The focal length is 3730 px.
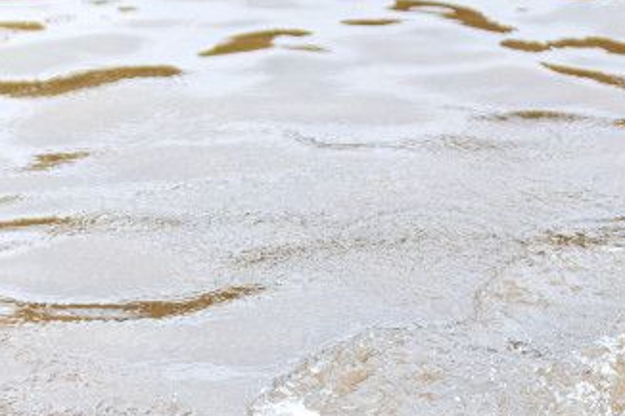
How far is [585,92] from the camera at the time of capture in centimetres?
1449

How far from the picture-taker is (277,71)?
1474 centimetres

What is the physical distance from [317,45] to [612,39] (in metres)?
1.27

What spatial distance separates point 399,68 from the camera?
1490cm

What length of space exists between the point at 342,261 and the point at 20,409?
2.02m

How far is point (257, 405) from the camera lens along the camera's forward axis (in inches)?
401

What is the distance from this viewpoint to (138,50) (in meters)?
15.0

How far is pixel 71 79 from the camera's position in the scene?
14450 millimetres

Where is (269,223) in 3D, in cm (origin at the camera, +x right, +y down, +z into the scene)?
(-14, 5, 1240)

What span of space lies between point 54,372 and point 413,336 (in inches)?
43.7

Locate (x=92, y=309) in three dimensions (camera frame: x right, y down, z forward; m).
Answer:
(-0.66, 0.31, 11.27)

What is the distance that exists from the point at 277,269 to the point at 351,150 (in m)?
1.74

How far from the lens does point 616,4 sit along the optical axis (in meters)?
16.3

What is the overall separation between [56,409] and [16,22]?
17.9ft

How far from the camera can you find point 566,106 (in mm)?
14236

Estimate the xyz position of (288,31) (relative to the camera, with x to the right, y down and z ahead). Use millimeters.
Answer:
(-99, -733, 15504)

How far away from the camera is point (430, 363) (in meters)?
10.6
